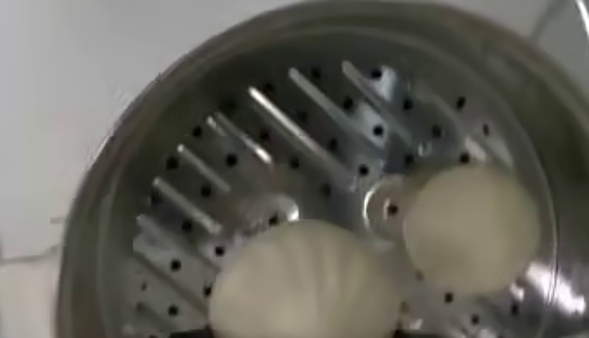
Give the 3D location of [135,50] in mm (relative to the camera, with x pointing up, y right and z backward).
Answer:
(90, -122, -435)

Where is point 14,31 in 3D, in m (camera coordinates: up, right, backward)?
(0.102, -0.210, -0.423)

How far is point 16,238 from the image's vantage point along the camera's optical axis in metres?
0.440

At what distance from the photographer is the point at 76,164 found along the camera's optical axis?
439 millimetres

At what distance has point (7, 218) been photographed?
437 millimetres

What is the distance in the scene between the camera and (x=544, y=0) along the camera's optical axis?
470 millimetres

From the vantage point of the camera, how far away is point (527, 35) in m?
0.472

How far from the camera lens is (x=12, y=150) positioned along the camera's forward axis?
0.432m

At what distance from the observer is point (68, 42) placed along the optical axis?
428 millimetres

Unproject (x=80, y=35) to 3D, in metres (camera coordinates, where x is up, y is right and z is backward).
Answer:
(0.100, -0.162, -0.429)

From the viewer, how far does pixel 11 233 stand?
439 mm

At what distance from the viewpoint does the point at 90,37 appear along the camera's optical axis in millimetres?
430
